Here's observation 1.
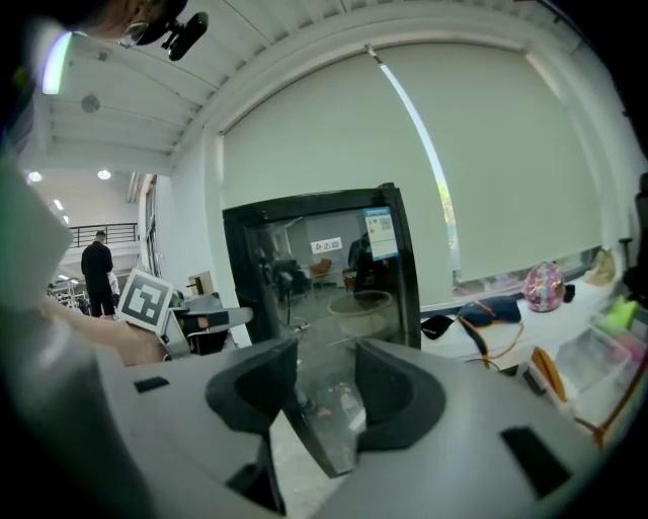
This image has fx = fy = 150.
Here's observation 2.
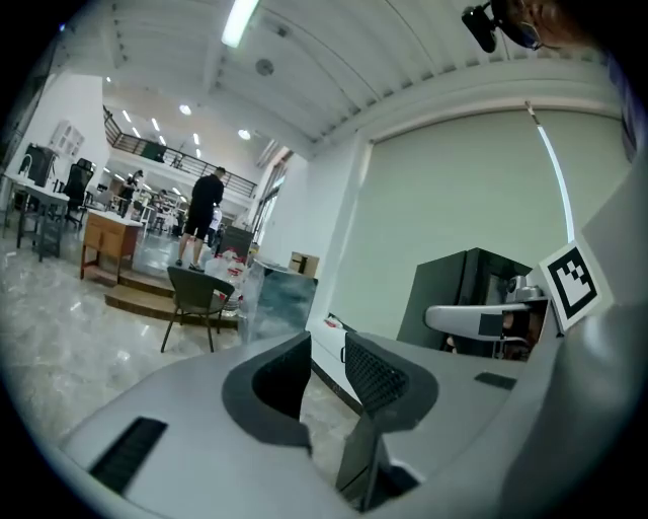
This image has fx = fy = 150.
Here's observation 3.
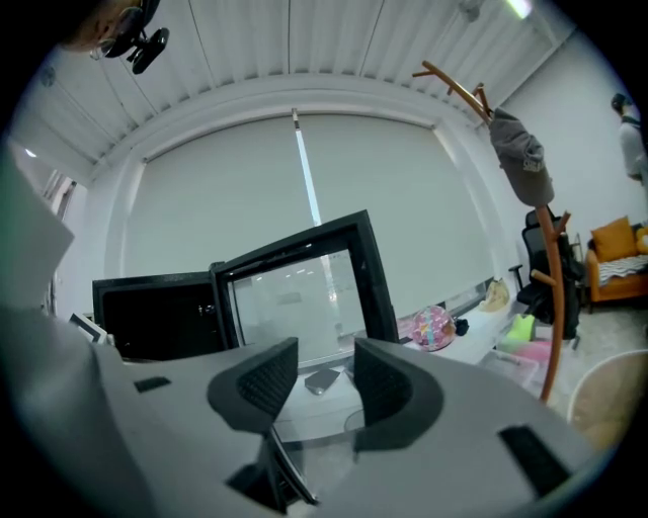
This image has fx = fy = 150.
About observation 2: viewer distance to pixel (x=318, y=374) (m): 1.142
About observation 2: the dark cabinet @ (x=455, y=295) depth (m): 0.266
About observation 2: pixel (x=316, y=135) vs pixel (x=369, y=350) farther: pixel (x=316, y=135)
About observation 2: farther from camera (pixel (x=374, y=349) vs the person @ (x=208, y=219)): person @ (x=208, y=219)
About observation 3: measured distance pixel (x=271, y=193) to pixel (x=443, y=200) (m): 1.459
